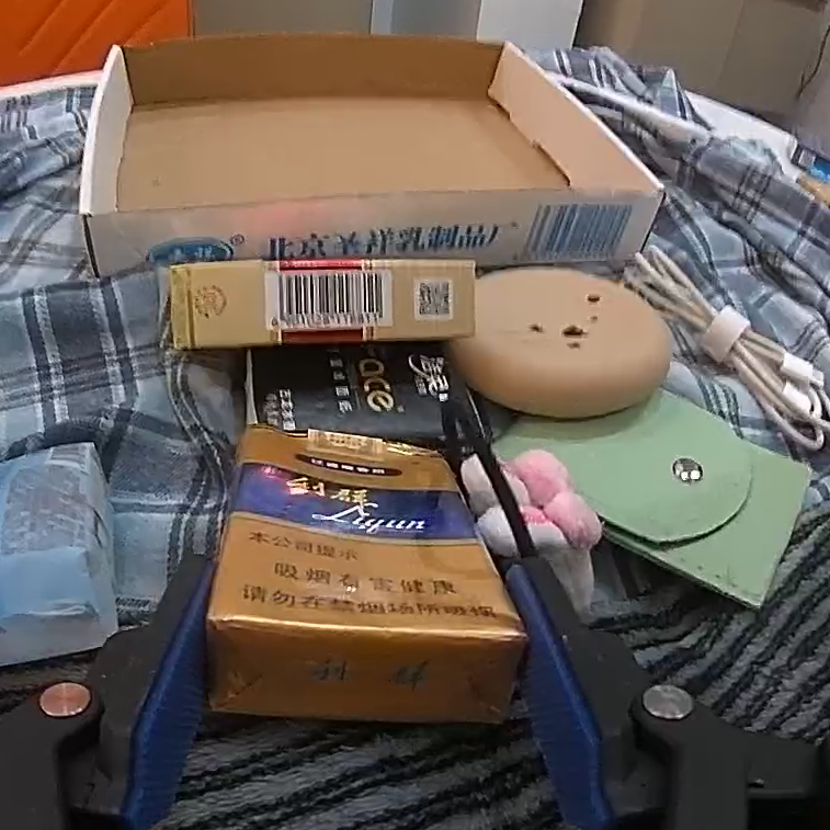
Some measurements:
Because of the pink plush toy, which side of the frame is the safe lane, left or right?

left

If the pink plush toy were nudged slightly rightward in the image, would it get farther sideways from the gold cigarette pack @ (x=351, y=577)?

yes

Which side of the green snap pouch @ (x=691, y=511) do I nudge, right or left, so it ends up closer to the middle of the image?

right

Suppose another picture is butted against this photo's right edge. Is the green snap pouch @ (x=691, y=511) nearer that shared border than the opposite edge?

yes

To turn away from the tan round pouch @ (x=565, y=347), should the wrist camera pan left or right?

left

If the tan round pouch @ (x=565, y=347) tows the black pack @ (x=351, y=390) behind it, which way is the pair heading in the image, right or left?

right

